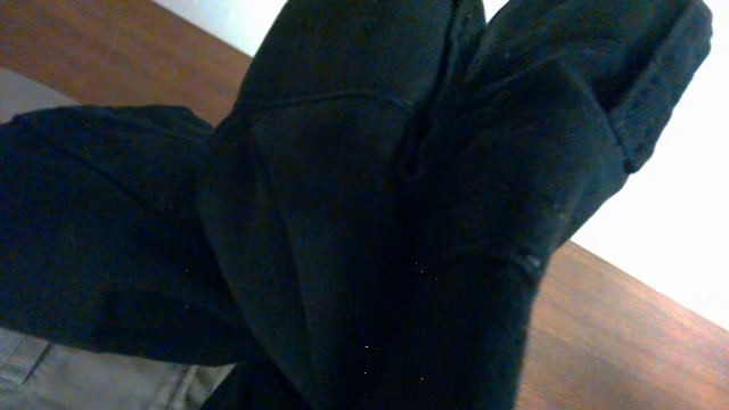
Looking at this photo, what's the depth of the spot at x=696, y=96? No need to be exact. ~311 millimeters
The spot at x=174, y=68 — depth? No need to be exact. ~370 millimeters
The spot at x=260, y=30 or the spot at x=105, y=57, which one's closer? the spot at x=105, y=57
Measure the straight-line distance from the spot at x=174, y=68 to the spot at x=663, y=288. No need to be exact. ~707 millimeters
